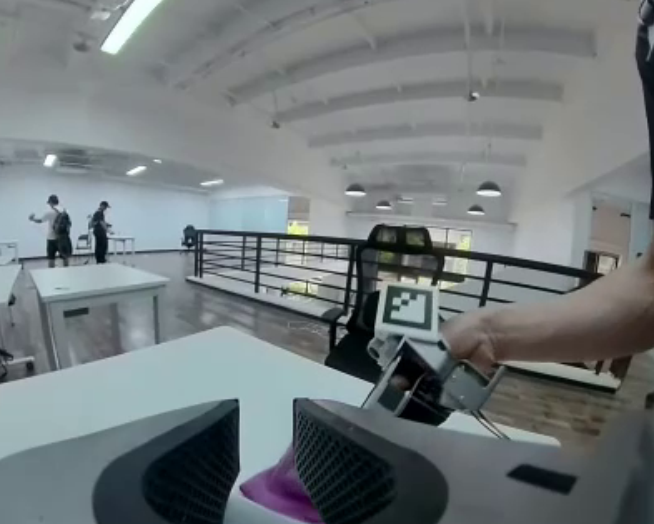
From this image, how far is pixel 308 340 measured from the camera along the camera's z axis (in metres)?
2.446

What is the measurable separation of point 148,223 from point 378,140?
17.567 ft

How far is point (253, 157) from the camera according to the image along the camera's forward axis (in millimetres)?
4682

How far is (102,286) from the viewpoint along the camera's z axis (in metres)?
0.788

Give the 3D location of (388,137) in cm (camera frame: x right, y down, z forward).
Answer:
(140.6, -268.4, 535.4)

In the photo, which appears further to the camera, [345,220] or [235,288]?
[345,220]

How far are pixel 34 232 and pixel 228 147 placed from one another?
14.497ft

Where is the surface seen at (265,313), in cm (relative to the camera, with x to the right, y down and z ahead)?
(-74.9, 64.3, 301.6)

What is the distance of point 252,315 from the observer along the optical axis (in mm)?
2873

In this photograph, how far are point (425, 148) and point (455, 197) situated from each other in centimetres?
138.5

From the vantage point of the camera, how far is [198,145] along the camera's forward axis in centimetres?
362.4

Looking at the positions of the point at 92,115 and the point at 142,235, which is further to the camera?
the point at 142,235

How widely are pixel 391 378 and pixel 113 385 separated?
431 millimetres

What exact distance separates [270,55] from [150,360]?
410.2cm

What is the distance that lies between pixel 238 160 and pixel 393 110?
10.226ft

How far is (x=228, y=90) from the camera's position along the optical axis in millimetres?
3783

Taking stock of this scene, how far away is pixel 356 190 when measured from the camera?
5.950 m

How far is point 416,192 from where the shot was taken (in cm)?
639.4

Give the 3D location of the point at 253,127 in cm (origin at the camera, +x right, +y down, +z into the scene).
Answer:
(-133.9, -272.2, 459.6)

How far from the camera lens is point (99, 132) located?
2.231 m

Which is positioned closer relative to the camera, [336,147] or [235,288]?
[235,288]

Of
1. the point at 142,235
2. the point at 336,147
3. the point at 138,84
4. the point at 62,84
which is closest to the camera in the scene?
the point at 62,84

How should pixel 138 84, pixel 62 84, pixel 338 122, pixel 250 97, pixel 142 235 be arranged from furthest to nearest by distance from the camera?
pixel 338 122 > pixel 142 235 > pixel 250 97 > pixel 138 84 > pixel 62 84
